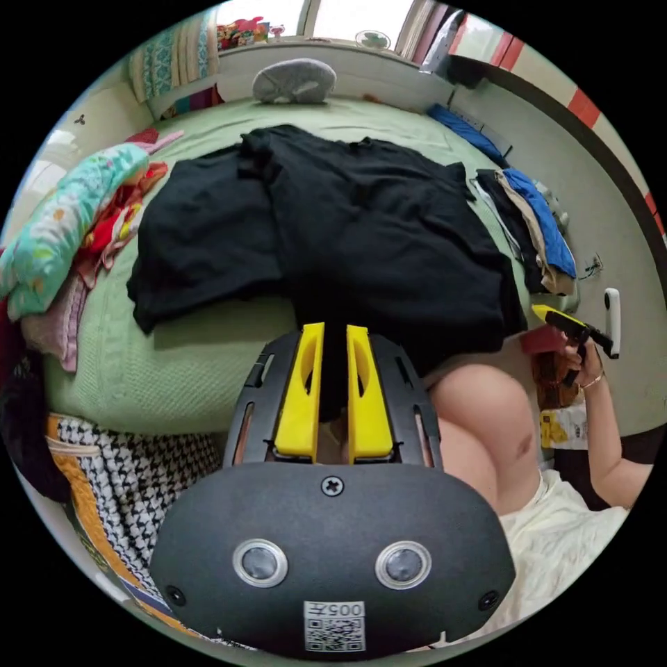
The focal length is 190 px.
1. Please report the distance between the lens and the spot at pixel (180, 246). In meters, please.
0.216 meters or so.
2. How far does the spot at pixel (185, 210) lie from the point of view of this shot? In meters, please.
The camera is 0.220 meters from the spot at pixel (185, 210).
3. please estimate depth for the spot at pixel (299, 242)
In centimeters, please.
Roughly 24.7 centimeters from the viewpoint.
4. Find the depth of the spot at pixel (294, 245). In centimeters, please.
About 24.4 centimeters.
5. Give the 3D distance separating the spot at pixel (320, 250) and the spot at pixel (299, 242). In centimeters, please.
Roughly 3.2 centimeters in a straight line.
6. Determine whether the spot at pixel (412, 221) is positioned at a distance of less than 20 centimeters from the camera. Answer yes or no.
no
